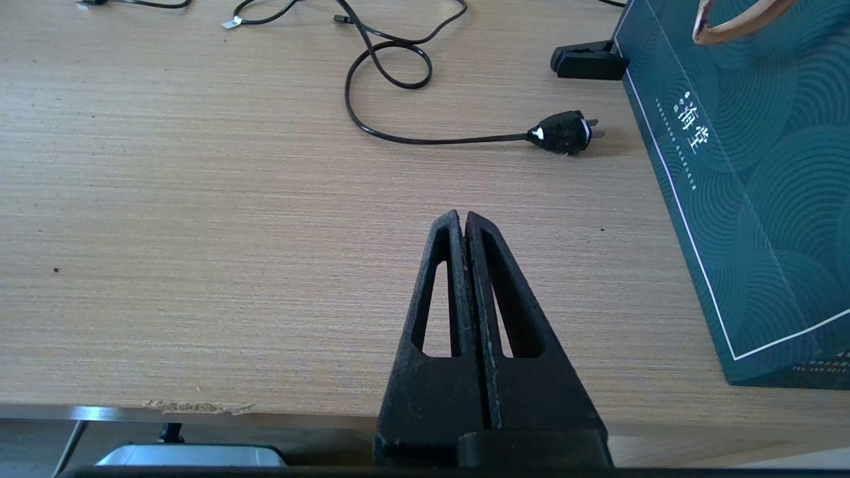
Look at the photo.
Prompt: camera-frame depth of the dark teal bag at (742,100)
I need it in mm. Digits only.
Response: 258

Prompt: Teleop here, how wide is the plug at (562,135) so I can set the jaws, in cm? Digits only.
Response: 4.2

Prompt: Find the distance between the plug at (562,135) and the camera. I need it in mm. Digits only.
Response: 332

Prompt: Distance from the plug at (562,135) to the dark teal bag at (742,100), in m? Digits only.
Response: 0.114

